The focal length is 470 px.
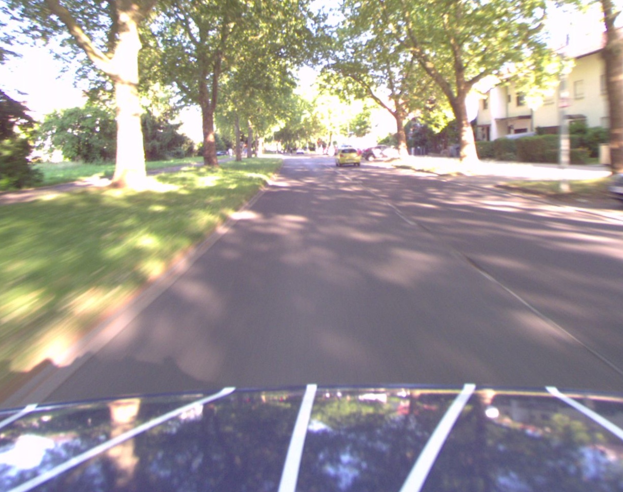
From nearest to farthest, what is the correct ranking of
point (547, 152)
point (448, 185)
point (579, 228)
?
point (579, 228), point (448, 185), point (547, 152)

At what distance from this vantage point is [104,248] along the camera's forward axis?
7.21m

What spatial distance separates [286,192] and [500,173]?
1029 centimetres

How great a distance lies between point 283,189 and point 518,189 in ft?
28.3

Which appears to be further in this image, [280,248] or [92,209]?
[92,209]

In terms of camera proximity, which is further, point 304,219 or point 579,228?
point 304,219

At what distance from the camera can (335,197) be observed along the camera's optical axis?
15162 millimetres

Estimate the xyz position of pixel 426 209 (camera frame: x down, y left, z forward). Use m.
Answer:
(-0.98, -2.93, 11.90)

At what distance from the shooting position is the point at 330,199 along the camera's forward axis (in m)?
14.2

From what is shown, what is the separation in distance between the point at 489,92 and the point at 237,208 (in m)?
38.0

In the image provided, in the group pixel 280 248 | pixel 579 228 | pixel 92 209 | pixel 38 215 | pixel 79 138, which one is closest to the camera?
pixel 280 248

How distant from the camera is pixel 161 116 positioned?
62229 millimetres

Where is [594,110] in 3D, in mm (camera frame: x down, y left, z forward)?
(-9154, -19099, 30279)

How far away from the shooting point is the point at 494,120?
139 ft

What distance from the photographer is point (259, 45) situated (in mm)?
28037

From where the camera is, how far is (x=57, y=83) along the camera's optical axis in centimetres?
2808

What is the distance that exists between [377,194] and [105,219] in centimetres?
859

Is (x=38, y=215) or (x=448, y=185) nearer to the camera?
(x=38, y=215)

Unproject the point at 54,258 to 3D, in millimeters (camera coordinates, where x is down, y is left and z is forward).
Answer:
(128, 3708, 6892)

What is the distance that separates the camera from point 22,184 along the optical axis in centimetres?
1906

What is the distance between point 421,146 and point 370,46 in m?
27.6

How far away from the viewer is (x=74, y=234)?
8.38 meters

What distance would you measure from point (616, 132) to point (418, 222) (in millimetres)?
6693
